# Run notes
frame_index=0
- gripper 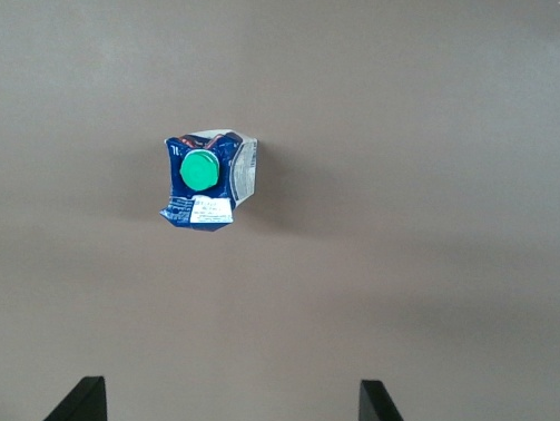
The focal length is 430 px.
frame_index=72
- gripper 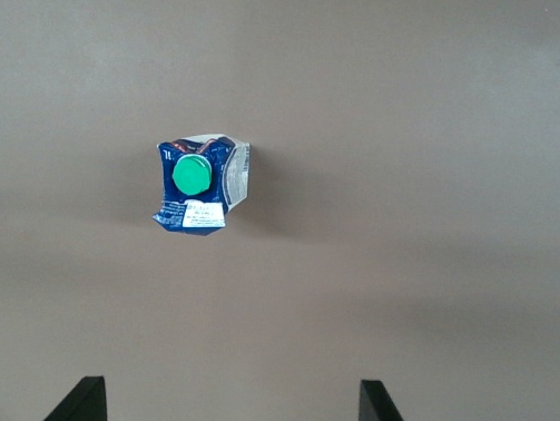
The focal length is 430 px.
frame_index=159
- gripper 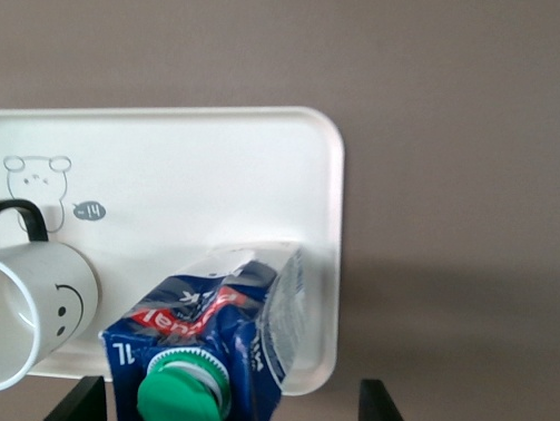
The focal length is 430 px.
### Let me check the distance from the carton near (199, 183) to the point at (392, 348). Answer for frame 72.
Roughly 39.3 cm

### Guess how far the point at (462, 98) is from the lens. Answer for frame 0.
Roughly 53.1 cm

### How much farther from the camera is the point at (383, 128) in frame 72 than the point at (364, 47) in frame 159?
22.6 cm

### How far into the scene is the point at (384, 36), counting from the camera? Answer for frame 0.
Roughly 52.0 cm

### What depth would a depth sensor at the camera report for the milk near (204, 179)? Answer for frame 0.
Roughly 35.8 cm

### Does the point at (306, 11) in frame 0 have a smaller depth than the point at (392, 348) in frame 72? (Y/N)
Y

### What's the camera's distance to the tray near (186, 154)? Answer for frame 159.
Roughly 33.3 cm

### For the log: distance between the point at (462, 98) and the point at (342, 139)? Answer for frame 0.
Roughly 15.0 cm

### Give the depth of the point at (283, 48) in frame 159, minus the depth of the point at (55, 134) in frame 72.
-22.7 cm

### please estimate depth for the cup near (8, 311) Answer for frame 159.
Roughly 33.9 cm

